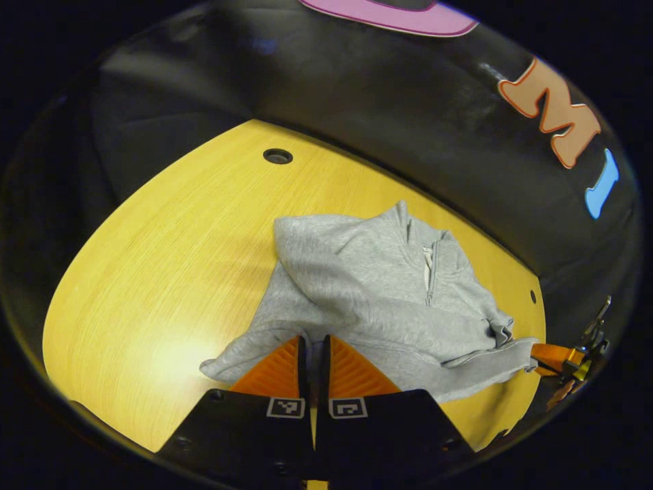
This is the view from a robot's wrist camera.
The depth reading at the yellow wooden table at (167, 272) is nineteen centimetres.
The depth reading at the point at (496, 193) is thirty-five centimetres.
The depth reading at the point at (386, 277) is twenty-seven centimetres.
